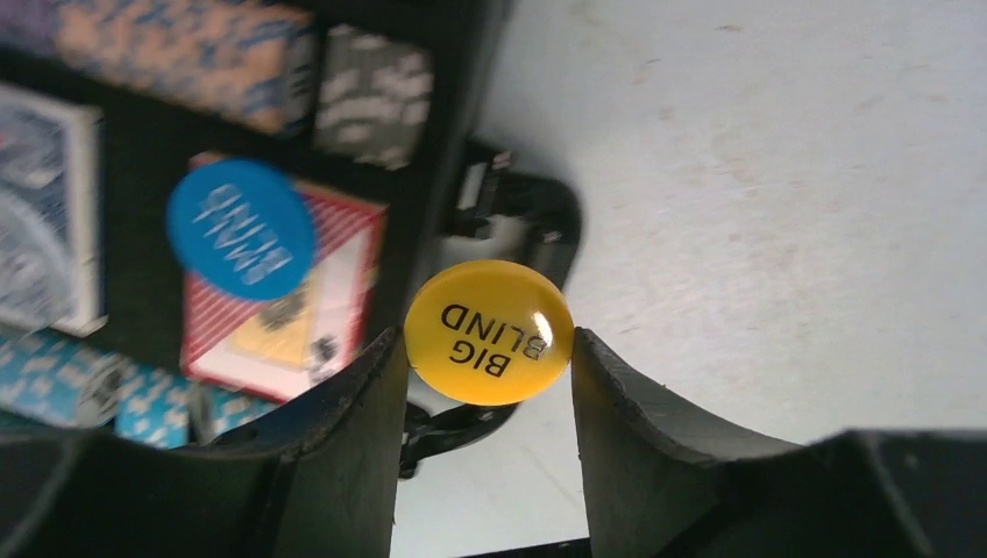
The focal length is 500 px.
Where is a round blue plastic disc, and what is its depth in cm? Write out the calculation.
Location: (241, 231)
Endpoints: (177, 186), (310, 267)
Span in the image = √((310 - 177)² + (267 - 186)²) = 156 px
Actual span ≈ 5.0 cm
Distance from the camera = focal length · actual span / span in the image = 500 · 5.0 / 156 = 16.0 cm
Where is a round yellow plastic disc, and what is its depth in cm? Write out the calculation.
Location: (488, 322)
Endpoints: (405, 333), (573, 333)
Span in the image = 573 - 405 = 168 px
Actual span ≈ 4.8 cm
Distance from the camera = focal length · actual span / span in the image = 500 · 4.8 / 168 = 14.3 cm
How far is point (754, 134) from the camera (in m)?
0.20
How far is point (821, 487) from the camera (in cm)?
3.8
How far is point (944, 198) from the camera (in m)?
0.20
